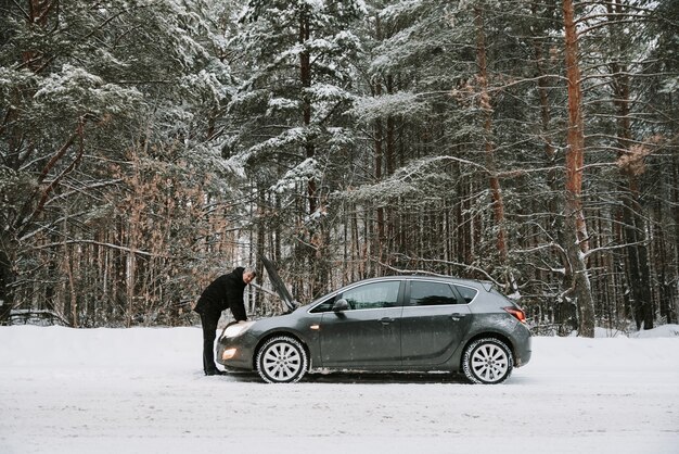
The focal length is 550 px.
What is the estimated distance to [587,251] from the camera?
14.3 meters

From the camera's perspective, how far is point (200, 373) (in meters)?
9.08

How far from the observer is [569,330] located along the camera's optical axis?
1584cm

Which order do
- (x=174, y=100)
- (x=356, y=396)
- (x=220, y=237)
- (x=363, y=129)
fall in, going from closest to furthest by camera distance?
(x=356, y=396)
(x=220, y=237)
(x=174, y=100)
(x=363, y=129)

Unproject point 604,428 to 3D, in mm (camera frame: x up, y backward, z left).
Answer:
(-2076, -5703, -2736)

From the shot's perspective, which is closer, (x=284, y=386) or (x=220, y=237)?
(x=284, y=386)

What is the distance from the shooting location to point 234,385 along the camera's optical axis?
7.98 metres

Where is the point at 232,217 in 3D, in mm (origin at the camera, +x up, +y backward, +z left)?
(323, -19344, 3739)

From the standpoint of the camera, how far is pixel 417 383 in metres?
8.17

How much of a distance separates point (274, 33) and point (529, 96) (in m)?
10.1

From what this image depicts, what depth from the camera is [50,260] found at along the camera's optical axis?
14.5 meters

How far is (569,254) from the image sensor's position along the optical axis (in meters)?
13.8

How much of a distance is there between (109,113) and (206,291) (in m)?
5.64

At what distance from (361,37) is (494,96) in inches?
375

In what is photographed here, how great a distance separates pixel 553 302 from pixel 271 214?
1027cm

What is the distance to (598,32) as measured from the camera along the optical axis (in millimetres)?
15891

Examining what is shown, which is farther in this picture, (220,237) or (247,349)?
(220,237)

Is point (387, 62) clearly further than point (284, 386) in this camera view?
Yes

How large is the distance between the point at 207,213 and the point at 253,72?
27.4 ft

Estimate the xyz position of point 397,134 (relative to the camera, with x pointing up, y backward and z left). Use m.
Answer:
(4.30, -25.61, -2.69)

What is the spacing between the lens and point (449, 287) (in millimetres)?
8484

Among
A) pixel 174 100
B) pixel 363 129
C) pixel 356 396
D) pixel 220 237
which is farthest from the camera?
pixel 363 129

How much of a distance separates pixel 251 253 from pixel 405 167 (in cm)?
555
